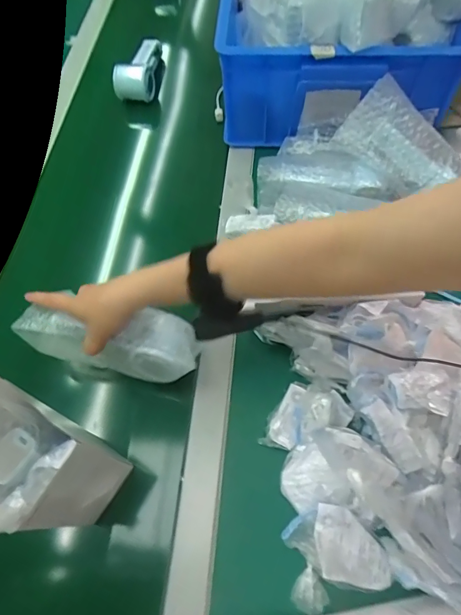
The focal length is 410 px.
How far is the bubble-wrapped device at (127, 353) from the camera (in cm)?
47.2
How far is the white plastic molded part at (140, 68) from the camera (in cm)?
73.8
